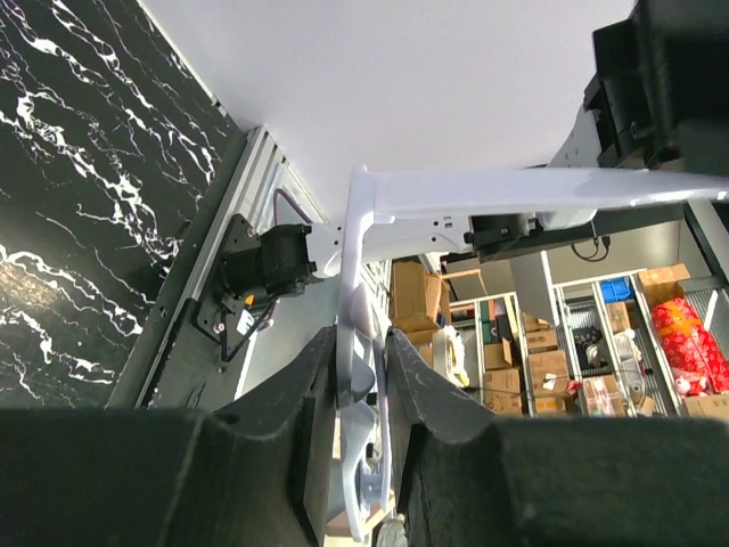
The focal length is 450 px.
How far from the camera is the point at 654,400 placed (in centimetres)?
324.3

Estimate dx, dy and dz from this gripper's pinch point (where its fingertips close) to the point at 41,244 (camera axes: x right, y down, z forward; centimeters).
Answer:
(-29.7, -5.0, 25.5)

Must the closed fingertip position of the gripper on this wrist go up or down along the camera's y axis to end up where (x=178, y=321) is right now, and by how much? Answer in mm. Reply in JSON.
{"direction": "down", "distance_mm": 34}

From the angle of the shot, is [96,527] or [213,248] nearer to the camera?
[96,527]

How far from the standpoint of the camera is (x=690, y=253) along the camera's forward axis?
4.214 m

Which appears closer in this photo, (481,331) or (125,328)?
(125,328)

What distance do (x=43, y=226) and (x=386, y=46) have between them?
51.7 centimetres

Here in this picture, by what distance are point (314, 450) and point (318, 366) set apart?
0.024 meters

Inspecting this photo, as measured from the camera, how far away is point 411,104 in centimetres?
74.7

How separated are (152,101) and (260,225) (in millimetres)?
236

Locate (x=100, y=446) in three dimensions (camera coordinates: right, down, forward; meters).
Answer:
(-0.019, 0.012, 0.032)

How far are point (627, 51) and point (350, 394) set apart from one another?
245 millimetres

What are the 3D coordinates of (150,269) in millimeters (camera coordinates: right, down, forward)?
(-250, -10, 513)

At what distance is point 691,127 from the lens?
137 millimetres

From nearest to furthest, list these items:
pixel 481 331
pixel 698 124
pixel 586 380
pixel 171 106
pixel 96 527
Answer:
pixel 96 527, pixel 698 124, pixel 171 106, pixel 586 380, pixel 481 331

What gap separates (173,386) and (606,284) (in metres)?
4.159

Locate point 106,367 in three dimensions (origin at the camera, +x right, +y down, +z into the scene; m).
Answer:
(-0.259, 0.089, 0.438)

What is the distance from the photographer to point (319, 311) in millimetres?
851

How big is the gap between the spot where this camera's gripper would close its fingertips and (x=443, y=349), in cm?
274.7

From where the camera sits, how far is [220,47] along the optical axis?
68.0 cm

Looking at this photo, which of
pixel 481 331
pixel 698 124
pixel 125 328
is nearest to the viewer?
pixel 698 124

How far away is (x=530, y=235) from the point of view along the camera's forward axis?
19.57 inches

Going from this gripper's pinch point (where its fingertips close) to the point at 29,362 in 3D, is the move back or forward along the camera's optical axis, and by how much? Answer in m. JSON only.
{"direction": "forward", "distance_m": 0.226}

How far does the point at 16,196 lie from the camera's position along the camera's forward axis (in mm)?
392

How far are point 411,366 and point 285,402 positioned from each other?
0.034 metres

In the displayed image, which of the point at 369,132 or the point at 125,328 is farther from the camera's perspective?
the point at 369,132

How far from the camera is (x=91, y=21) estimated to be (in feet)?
1.648
